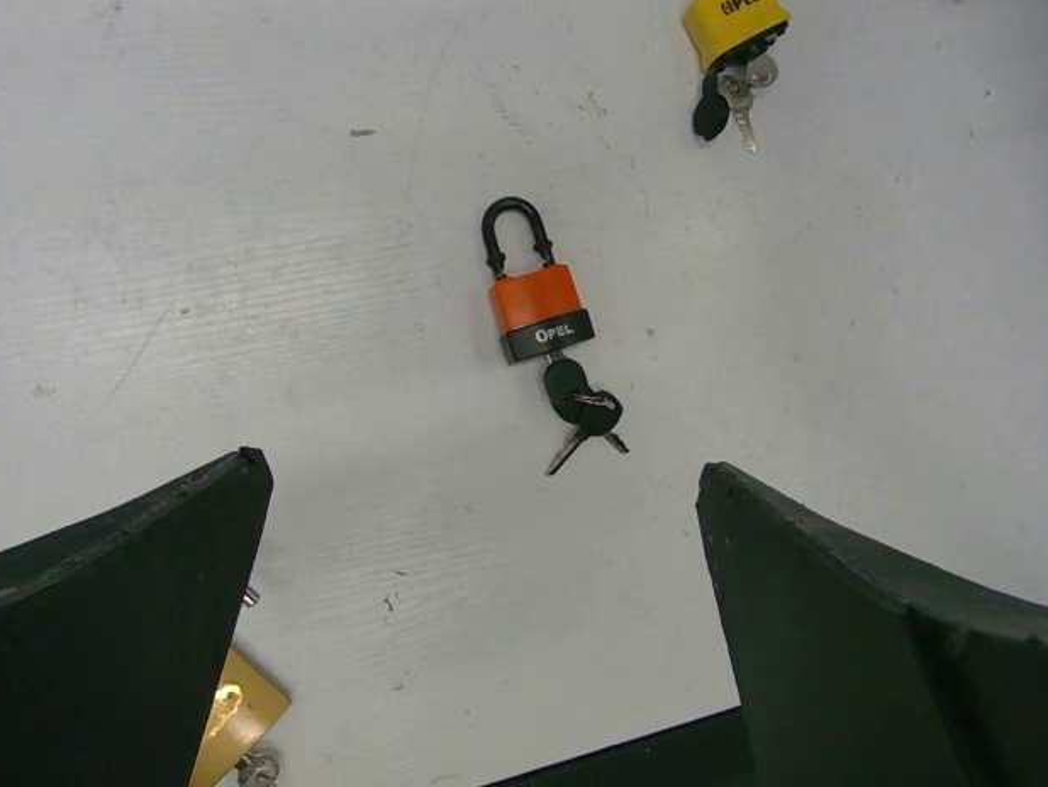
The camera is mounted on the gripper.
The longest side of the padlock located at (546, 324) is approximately 3.4 inches.
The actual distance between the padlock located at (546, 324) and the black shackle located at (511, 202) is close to 2.7 inches.
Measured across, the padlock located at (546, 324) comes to 1.5 inches.
